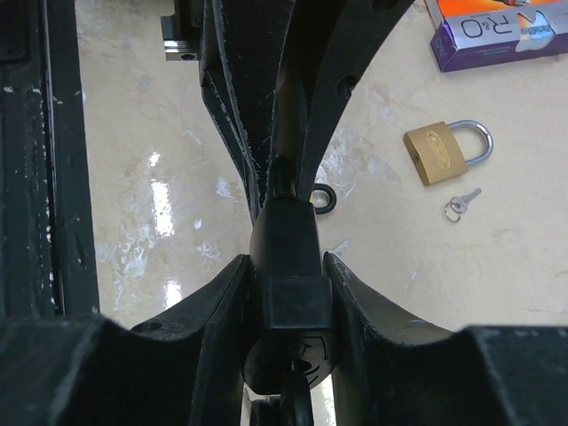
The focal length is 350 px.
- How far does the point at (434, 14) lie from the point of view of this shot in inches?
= 17.5
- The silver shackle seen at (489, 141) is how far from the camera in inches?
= 16.0
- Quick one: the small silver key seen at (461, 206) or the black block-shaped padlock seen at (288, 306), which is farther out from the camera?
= small silver key
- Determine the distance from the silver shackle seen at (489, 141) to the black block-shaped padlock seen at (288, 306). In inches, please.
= 16.1
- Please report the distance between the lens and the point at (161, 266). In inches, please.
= 14.1
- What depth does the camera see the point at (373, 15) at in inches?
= 4.0
